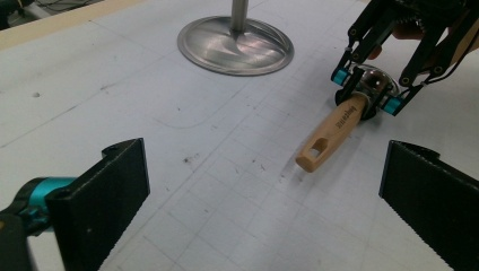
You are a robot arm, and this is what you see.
> is the wooden handle over 0.05 m wide
no
> how far away is the wooden handle from the camera in this shot
0.205 m
